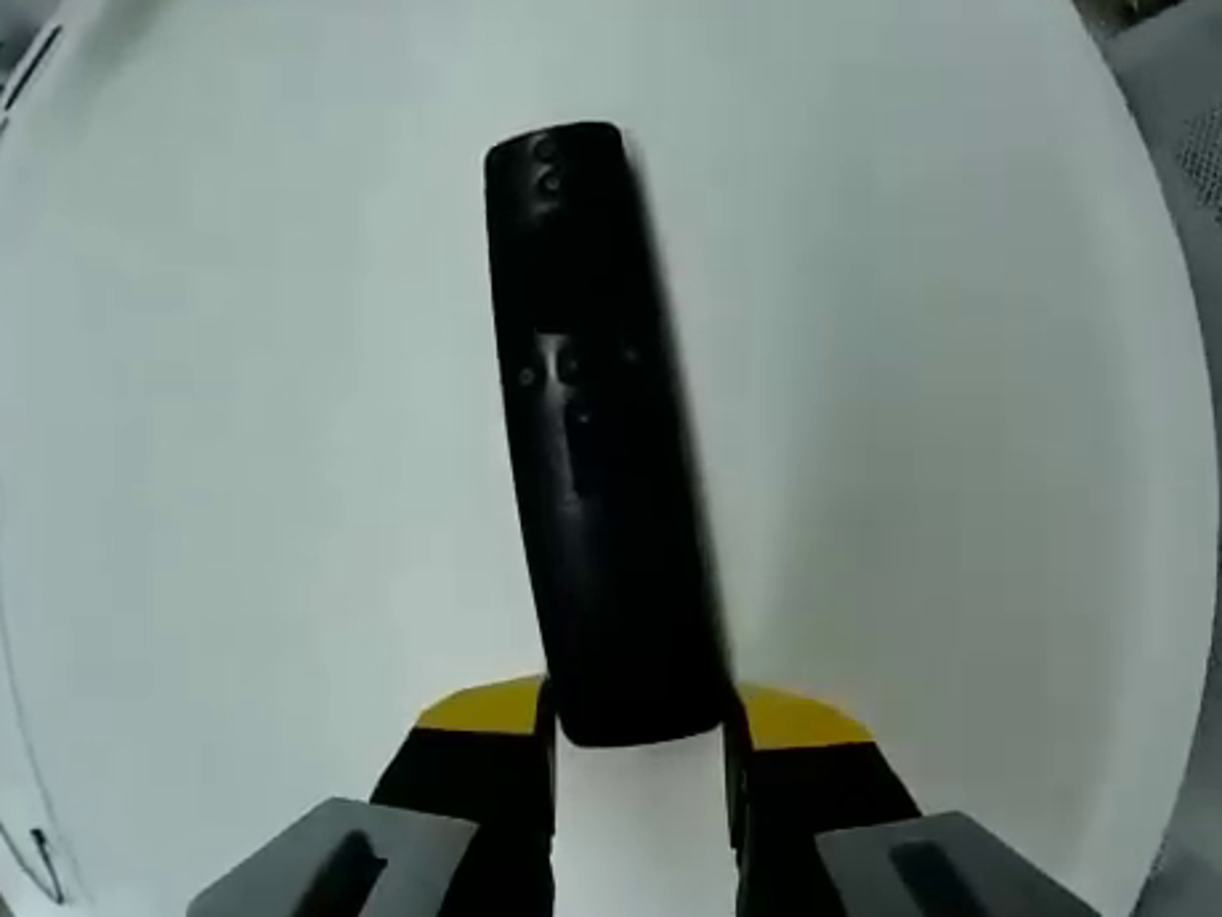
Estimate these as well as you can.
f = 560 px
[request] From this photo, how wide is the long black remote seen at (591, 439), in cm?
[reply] 3.7 cm
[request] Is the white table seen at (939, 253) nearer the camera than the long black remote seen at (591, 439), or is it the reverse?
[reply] the long black remote
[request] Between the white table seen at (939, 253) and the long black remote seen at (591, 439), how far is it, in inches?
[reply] 4.2 in
